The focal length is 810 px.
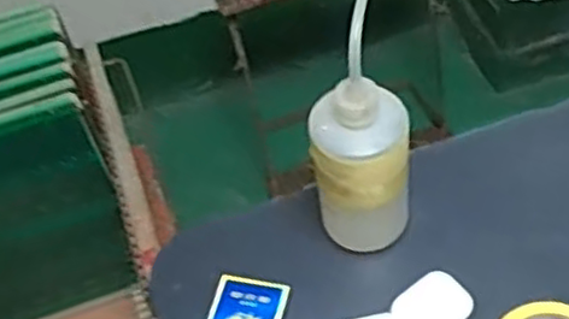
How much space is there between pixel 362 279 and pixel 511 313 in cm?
12.6

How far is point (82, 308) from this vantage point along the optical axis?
1048 millimetres

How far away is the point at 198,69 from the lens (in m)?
1.874

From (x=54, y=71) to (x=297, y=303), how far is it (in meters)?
0.367

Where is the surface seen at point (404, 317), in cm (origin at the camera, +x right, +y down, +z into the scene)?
(9.4, 12.4, 61.9)

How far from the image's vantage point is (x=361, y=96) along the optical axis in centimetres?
56.1

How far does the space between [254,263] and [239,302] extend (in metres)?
0.051

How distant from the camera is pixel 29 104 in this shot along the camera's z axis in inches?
33.16

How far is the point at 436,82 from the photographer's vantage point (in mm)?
1744

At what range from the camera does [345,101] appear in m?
0.565

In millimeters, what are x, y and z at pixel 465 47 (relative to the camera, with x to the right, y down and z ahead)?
(445, -272, 1961)

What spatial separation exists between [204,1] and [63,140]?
930 millimetres

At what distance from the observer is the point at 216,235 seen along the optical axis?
0.699 meters

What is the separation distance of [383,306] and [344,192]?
10.4 cm

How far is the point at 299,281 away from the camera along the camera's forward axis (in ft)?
2.195

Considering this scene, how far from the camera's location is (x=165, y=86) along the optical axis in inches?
71.42

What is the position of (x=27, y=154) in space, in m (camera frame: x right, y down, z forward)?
(-0.272, -0.004, 0.881)
